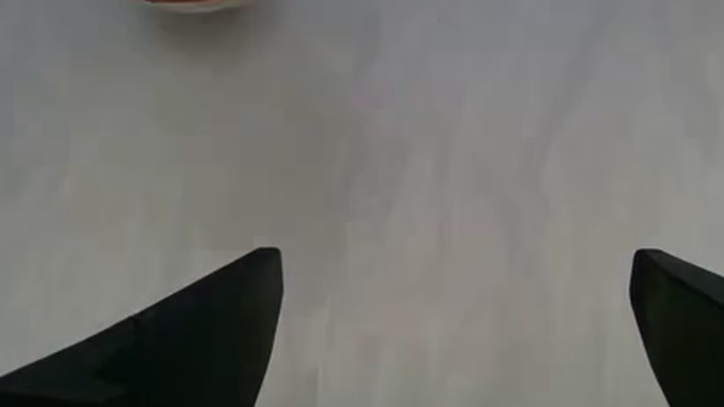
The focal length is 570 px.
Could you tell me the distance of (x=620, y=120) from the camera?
0.642 ft

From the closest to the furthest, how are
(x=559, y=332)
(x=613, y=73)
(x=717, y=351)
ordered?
(x=717, y=351) → (x=559, y=332) → (x=613, y=73)

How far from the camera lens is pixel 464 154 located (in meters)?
0.189

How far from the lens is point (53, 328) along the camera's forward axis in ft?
0.529

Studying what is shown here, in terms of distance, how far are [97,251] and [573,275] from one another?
14.2cm

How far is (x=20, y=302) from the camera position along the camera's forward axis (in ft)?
0.539

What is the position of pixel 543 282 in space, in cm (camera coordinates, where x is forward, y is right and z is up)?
(17.0, 5.4, -2.4)

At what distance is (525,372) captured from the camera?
158 mm

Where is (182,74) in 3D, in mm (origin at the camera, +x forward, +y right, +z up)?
(200, -63, 45)

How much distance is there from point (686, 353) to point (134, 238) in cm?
14.7

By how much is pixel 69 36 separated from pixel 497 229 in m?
0.166

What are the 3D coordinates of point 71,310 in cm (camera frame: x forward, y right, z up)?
(16.4, -8.1, -3.0)

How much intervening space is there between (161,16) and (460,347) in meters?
0.159

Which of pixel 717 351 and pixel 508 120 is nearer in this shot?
pixel 717 351

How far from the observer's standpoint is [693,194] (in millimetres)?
183

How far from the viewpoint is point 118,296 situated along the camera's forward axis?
6.52 inches

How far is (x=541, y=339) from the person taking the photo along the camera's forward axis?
162 mm

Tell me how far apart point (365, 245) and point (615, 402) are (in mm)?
82

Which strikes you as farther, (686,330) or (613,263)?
(613,263)

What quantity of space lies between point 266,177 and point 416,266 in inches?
2.18

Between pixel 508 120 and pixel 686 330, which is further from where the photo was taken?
pixel 508 120

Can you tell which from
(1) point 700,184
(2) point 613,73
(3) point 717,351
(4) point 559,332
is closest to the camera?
(3) point 717,351

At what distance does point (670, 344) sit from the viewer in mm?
90
